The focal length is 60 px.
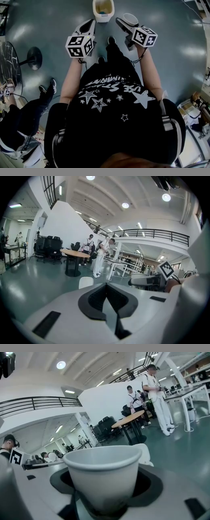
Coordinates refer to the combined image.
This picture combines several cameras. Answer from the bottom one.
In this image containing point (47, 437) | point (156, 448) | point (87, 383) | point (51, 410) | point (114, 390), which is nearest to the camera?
point (156, 448)

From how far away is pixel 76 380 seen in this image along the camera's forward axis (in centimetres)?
415.5

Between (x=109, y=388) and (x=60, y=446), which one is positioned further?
(x=60, y=446)

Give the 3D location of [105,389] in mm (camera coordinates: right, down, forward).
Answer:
(34, -2612, 2943)

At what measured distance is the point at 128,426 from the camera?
9.210 ft

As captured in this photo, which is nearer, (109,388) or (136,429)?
(136,429)

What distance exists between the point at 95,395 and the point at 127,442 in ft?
10.65

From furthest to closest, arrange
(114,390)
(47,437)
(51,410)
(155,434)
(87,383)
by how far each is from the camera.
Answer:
(87,383)
(47,437)
(114,390)
(51,410)
(155,434)

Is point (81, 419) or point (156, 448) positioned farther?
point (81, 419)

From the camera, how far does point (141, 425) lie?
2201 millimetres

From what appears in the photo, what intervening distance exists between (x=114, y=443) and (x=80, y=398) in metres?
3.85

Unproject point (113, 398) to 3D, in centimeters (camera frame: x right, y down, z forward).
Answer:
(49.3, -204.0, 296.7)

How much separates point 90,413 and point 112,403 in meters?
1.60

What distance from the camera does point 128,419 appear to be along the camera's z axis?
1.23 m

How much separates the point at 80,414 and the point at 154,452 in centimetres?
438.1

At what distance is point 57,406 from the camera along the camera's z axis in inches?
100.28

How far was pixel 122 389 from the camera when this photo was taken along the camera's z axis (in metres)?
2.68

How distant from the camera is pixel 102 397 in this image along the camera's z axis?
314.7 cm

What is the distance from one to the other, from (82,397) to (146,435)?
436.0cm

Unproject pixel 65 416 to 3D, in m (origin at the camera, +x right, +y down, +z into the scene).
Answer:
(-2.424, -1.173, 3.225)

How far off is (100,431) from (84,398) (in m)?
2.57

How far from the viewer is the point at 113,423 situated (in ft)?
9.37

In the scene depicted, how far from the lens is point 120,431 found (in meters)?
3.06
